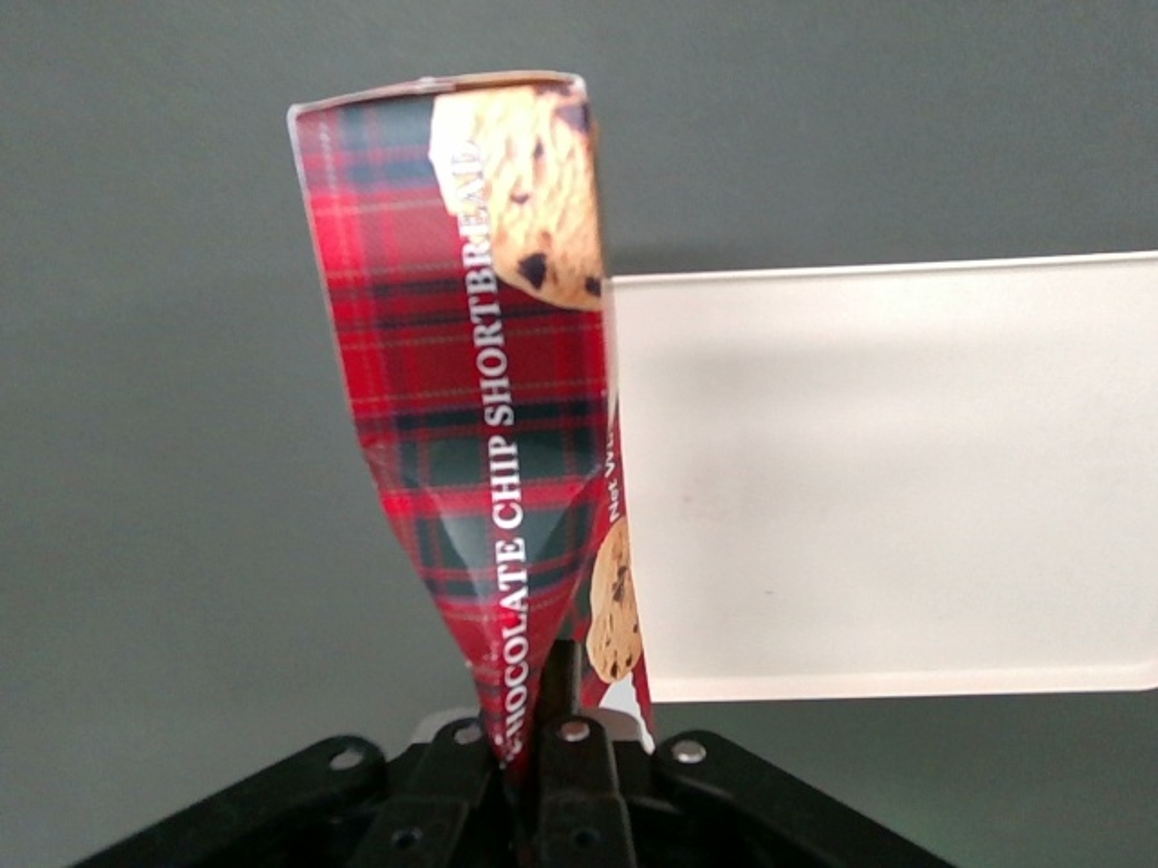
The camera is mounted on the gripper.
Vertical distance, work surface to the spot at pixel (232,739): 0mm.
